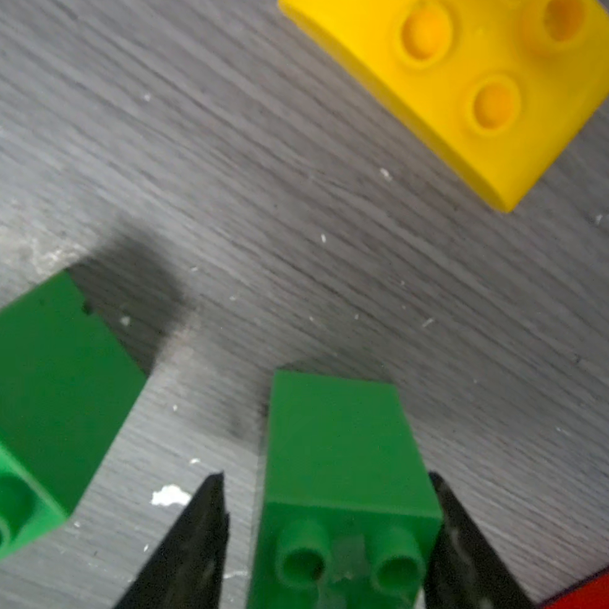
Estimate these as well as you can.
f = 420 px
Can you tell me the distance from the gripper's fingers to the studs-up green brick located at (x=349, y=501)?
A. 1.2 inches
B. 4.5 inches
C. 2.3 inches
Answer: A
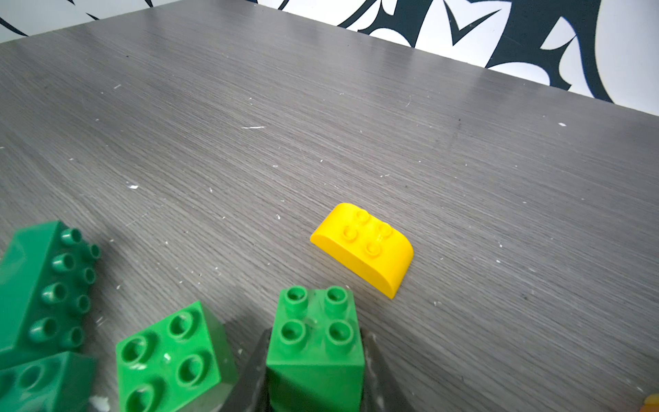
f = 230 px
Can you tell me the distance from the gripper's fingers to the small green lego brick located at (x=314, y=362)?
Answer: 1.1 inches
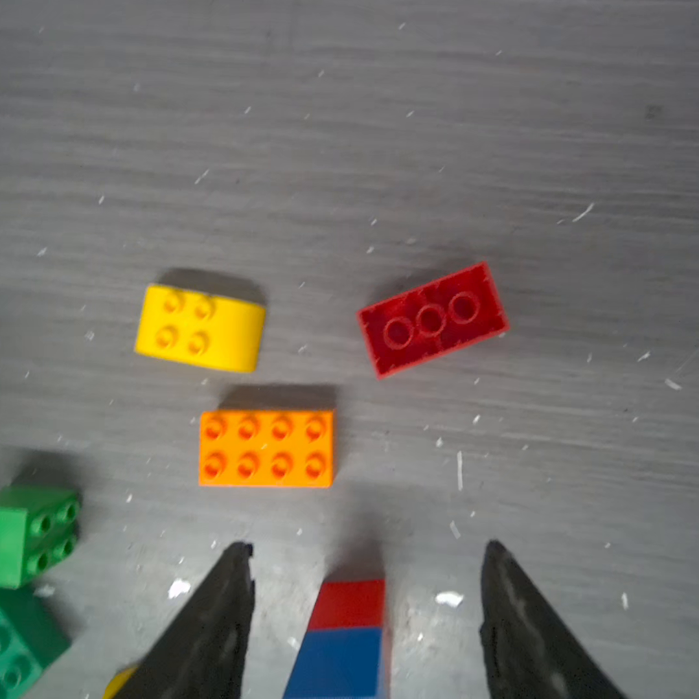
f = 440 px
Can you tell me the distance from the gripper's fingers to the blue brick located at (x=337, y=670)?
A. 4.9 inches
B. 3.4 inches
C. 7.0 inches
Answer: B
